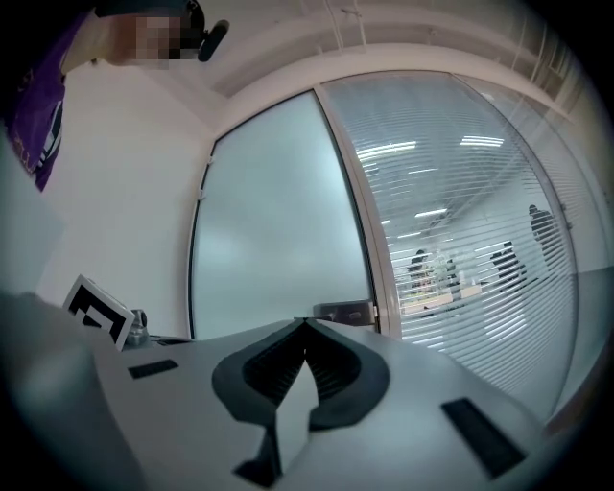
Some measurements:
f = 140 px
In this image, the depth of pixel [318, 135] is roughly 593 millimetres.
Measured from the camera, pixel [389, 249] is 381 millimetres away.
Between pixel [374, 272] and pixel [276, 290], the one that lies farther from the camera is pixel [276, 290].
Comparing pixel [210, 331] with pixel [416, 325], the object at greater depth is pixel [210, 331].
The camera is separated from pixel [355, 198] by 454 millimetres.
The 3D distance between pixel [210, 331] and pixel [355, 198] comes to 841 millimetres.
